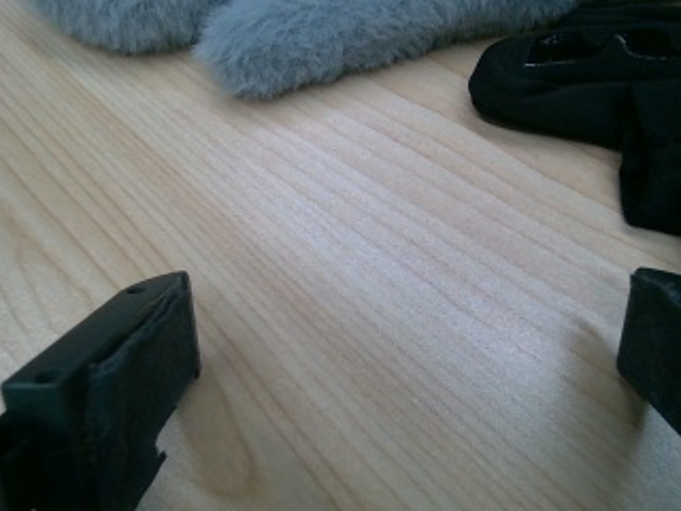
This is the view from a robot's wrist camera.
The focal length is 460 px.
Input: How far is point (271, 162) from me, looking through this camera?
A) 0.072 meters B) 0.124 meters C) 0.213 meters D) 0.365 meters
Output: B
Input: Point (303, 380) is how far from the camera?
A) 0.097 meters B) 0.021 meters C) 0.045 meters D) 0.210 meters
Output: A
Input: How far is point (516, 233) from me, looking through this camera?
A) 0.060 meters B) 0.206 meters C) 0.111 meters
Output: C
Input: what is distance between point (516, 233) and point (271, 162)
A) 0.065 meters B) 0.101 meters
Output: A
